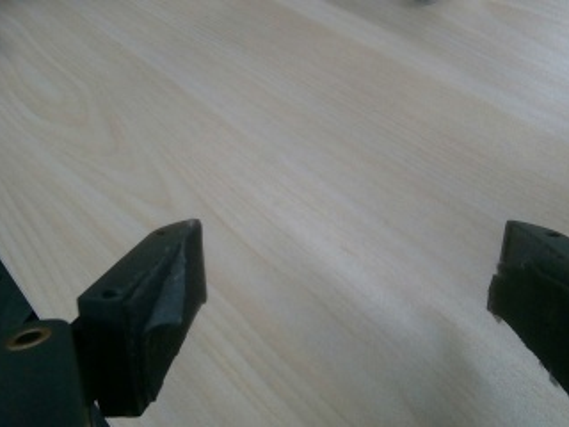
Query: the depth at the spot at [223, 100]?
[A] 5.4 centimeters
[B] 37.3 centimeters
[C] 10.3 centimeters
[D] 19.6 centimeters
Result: D
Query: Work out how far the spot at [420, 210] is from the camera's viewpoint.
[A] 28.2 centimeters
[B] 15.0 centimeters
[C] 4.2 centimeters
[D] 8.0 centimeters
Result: B
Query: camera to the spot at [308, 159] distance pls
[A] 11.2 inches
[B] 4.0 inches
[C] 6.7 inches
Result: C
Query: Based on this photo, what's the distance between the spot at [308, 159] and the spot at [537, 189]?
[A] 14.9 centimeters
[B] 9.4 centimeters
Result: B
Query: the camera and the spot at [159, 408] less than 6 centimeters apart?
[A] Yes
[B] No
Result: B
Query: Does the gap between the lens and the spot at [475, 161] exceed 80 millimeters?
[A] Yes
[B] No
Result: A
